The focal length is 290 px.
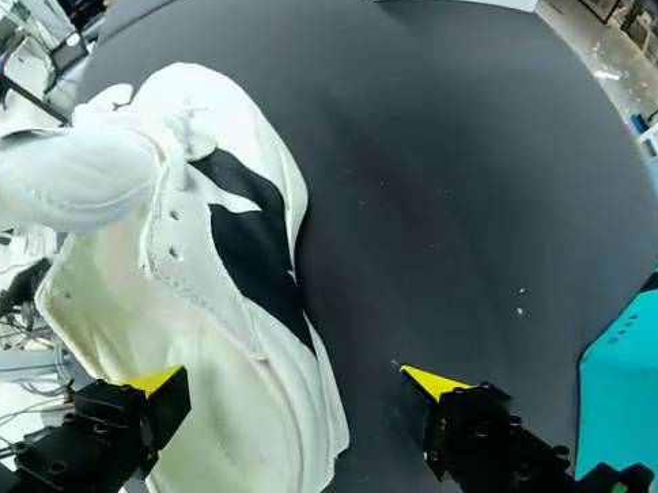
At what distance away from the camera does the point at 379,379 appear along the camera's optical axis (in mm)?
157

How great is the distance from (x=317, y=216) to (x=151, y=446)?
0.15m

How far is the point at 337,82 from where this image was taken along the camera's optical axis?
0.20 meters

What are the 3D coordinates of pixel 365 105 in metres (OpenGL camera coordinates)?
(0.029, 0.106, -0.198)

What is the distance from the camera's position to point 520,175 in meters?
0.18

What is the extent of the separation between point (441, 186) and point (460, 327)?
0.09m

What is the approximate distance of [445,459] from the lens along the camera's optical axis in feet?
0.20

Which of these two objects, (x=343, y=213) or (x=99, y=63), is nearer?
(x=343, y=213)

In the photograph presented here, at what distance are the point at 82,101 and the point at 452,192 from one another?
41.6 centimetres

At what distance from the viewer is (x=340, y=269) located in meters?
0.17

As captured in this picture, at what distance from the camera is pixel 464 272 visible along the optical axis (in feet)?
0.56

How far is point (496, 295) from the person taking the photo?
165 millimetres

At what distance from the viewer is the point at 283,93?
0.666 feet

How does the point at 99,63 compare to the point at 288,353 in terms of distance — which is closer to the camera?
the point at 288,353

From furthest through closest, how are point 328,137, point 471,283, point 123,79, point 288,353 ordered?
point 123,79 > point 328,137 > point 471,283 > point 288,353

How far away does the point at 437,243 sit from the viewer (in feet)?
0.57

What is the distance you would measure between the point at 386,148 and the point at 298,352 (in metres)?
0.15

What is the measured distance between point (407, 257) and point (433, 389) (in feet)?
0.32

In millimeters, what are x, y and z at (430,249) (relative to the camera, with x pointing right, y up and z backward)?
(64, -1, -173)

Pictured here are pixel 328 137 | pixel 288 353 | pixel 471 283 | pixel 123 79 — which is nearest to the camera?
pixel 288 353

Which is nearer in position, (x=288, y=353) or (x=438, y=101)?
(x=288, y=353)

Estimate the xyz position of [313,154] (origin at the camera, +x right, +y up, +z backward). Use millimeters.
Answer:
(-10, 63, -189)

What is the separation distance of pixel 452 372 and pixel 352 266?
0.304 feet
